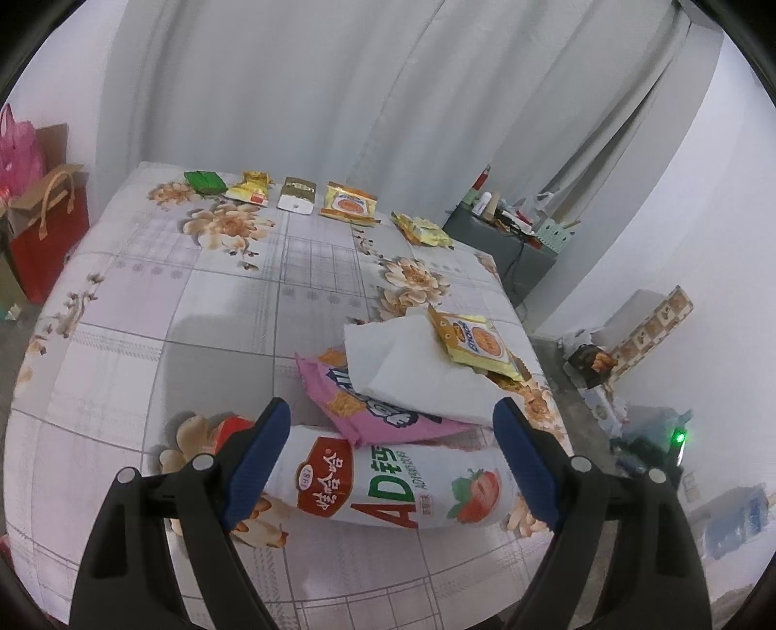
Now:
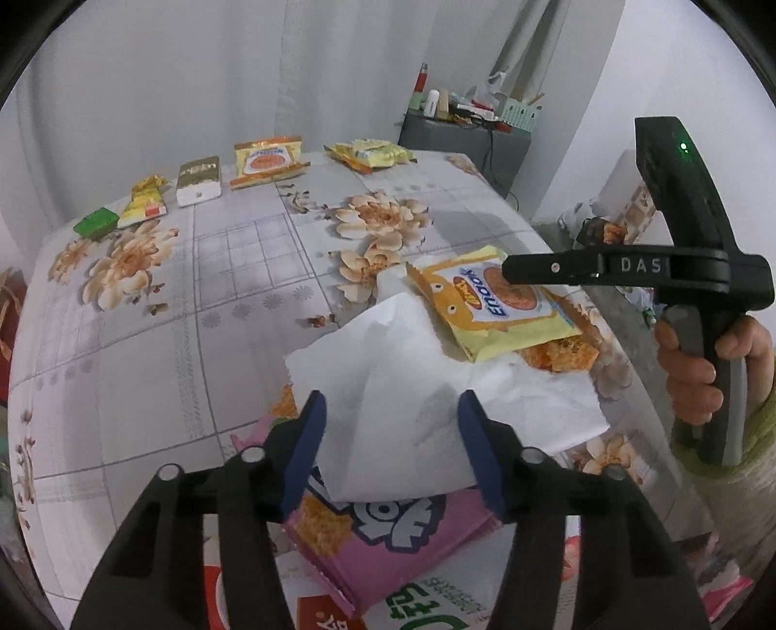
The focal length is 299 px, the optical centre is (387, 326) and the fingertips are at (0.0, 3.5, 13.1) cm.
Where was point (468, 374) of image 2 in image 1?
[449, 366]
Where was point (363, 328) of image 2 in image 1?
[394, 325]
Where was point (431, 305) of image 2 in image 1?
[436, 330]
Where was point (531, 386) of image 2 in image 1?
[484, 386]
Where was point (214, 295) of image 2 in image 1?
[294, 278]
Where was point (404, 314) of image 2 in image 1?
[420, 326]
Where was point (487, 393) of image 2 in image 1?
[454, 377]
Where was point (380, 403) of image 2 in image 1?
[398, 358]
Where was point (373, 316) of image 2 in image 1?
[401, 321]
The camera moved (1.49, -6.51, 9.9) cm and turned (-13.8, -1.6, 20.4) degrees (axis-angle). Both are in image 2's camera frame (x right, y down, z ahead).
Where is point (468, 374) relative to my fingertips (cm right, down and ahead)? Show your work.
Same point in image 1: (449, 366)
Lens distortion: small
Corrected for the turn = (449, 366) rotated by (13.8, 1.6, -20.4) degrees = (455, 269)
Shift in y = 269 − 374 = -105 px
Pixels from centre = 269 − 326 = -57 px
Depth = (focal length × move down − pixels from centre × move ahead) ÷ shift = (299 × (-6.51) − (-57) × 9.9) ÷ (-105) = (-1946.49 − (-564.3)) ÷ (-105) = -1382.19 ÷ (-105) = 13.2 cm
Right of the camera = (x − centre x) × depth ÷ focal length = (468 − 387) × 13.2 ÷ 299 = 3.6 cm
Down from the camera = (y − centre y) × depth ÷ focal length = (374 − 326) × 13.2 ÷ 299 = 2.1 cm
Offset = (right, down, depth) − fingertips = (3.6, 2.1, 13.2) − (0.0, 3.5, 13.1) = (3.6, -1.4, 0.1) cm
Would closing now pinch that exact spot? maybe
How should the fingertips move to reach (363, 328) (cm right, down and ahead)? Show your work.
Same point in image 1: (394, 325)
Lens distortion: small
Corrected for the turn = (394, 325) rotated by (13.8, 1.6, -20.4) degrees = (389, 249)
Shift in y = 249 − 328 = -79 px
Pixels from centre = 249 − 326 = -77 px
Depth = (focal length × move down − pixels from centre × move ahead) ÷ shift = (299 × (-6.51) − (-77) × 9.9) ÷ (-79) = (-1946.49 − (-762.3)) ÷ (-79) = -1184.19 ÷ (-79) = 15.0 cm
Right of the camera = (x − centre x) × depth ÷ focal length = (363 − 387) × 15.0 ÷ 299 = -1.2 cm
Down from the camera = (y − centre y) × depth ÷ focal length = (328 − 326) × 15.0 ÷ 299 = 0.1 cm
Offset = (right, down, depth) − fingertips = (-1.2, 0.1, 15.0) − (0.0, 3.5, 13.1) = (-1.2, -3.4, 1.9) cm
Would closing now pinch that exact spot? no
